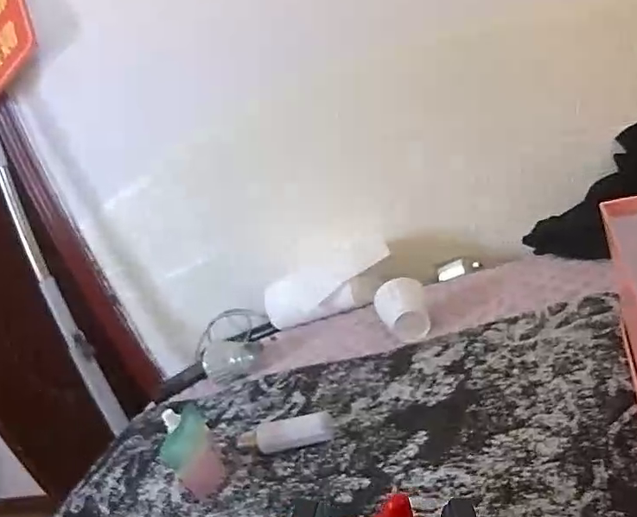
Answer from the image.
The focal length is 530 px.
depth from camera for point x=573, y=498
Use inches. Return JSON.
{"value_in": 10.5}
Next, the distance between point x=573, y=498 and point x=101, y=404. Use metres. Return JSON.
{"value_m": 0.937}
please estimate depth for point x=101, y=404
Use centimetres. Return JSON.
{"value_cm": 97.6}
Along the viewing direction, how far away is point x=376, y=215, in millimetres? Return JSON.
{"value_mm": 766}
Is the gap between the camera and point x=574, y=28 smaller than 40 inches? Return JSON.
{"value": true}
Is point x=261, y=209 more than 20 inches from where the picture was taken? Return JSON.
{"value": true}
